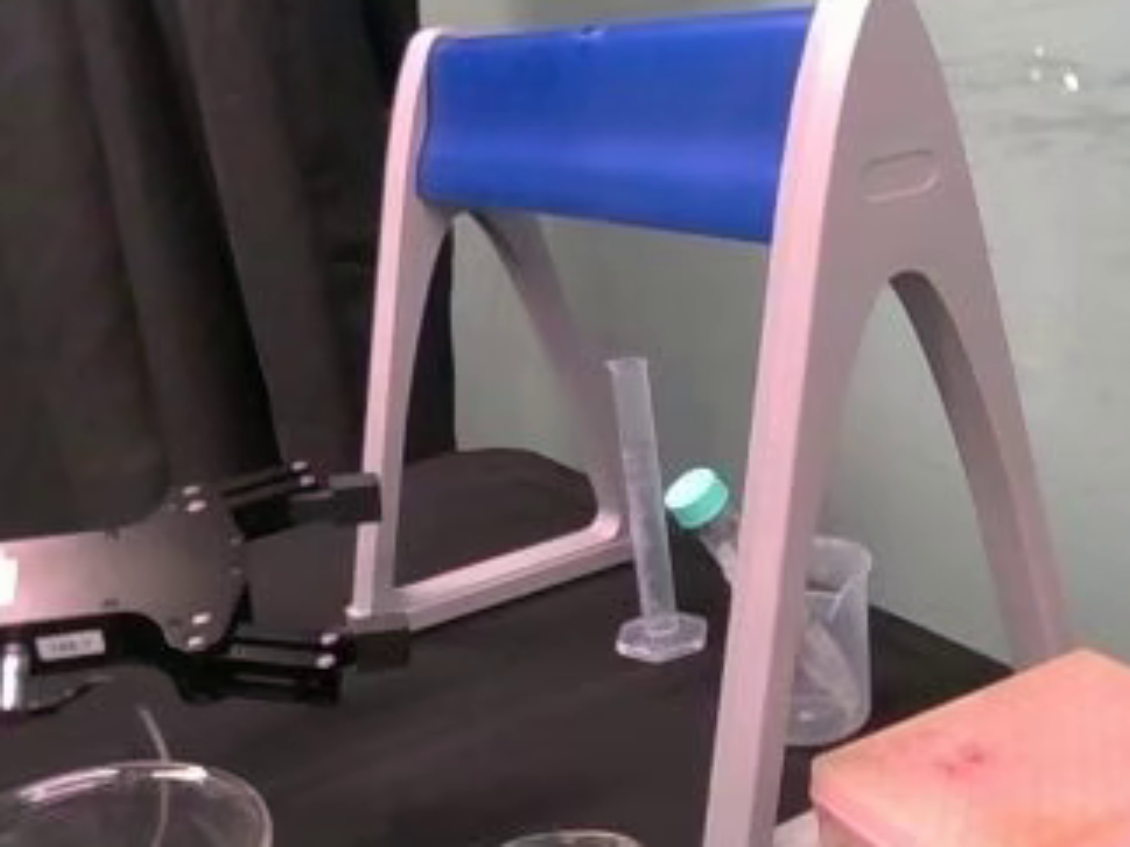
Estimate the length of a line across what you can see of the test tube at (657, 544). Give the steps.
True size ≈ 11.4 cm
Endpoints: (652, 402), (662, 658)
Size in pixels = sqrt((662 - 652)^2 + (658 - 402)^2) = 256 px
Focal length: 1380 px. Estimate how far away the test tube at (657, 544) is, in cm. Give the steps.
Depth = focal length * true size / size in pixels = 1380 * 11.4 / 256 = 61.5 cm
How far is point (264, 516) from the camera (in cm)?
50.3
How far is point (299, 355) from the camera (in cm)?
100.7
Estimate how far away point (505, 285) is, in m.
1.478
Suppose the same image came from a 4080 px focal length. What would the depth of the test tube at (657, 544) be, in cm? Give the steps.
Depth = focal length * true size / size in pixels = 4080 * 11.4 / 256 = 181.7 cm
